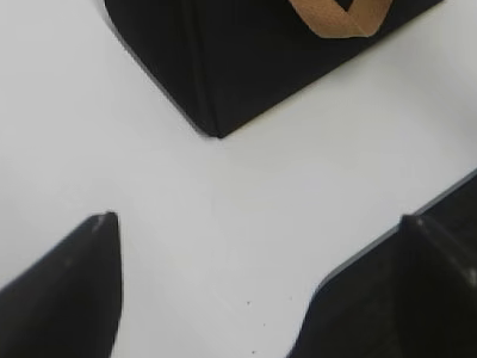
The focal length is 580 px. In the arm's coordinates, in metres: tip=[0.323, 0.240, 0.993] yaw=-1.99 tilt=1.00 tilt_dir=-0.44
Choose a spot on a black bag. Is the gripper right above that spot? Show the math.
Black bag: pixel (222, 13)
Going straight down, the gripper lands: below the image
Offset right in the image ~ -0.015 m
Offset up in the image ~ 0.198 m
Image right, in the arm's axes = (cos(yaw), sin(yaw)) = (cos(-1.99), sin(-1.99)) = (-0.407, -0.913)
Image up, in the arm's axes = (-sin(yaw), cos(yaw)) = (0.913, -0.407)
Move = offset right * image right + offset up * image up = -0.015 * (-0.407, -0.913) + 0.198 * (0.913, -0.407) = (0.187, -0.067) m
New position = tip + move = (0.323, 0.240) + (0.187, -0.067) = (0.510, 0.173) m
Length of the move = sqrt(0.187**2 + (-0.067)**2) = 0.199 m
Lined up (within 0.02 m)? 0.199 >= 0.02, so no
